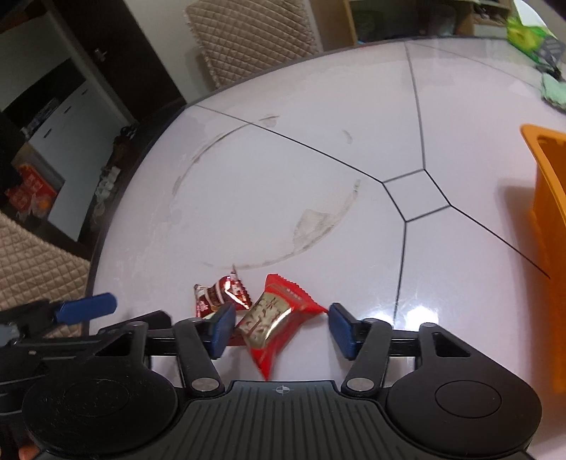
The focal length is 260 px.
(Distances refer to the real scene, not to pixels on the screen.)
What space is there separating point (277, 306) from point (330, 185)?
13.6cm

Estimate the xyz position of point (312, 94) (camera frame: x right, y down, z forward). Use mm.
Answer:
(43, -213, 330)

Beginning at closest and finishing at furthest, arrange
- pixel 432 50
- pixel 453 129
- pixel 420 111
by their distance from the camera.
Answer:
pixel 453 129, pixel 420 111, pixel 432 50

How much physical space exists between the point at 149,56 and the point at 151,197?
261.9cm

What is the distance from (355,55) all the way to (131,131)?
273.5cm

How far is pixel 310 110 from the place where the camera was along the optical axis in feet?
1.016

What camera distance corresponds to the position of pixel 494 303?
141mm

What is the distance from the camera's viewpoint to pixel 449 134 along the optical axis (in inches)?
8.88

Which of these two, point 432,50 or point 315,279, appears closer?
point 315,279

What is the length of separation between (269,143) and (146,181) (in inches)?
7.67

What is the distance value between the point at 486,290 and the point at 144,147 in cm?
250.9

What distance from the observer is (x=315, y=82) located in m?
0.347

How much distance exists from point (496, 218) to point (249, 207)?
0.749 ft

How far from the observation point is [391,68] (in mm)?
323

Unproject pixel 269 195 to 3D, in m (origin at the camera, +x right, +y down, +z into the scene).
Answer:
(-0.013, -0.047, 0.251)

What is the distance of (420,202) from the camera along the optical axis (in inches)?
7.85

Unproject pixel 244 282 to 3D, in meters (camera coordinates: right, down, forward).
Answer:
(-0.031, 0.031, 0.212)

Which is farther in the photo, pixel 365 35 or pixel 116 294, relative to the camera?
pixel 365 35

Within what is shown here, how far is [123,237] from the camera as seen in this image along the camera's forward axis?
29.7cm

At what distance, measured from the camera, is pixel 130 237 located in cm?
29.2

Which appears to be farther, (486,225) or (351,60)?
(351,60)

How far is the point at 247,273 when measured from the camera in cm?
21.5

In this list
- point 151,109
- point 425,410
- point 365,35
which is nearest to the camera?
point 425,410
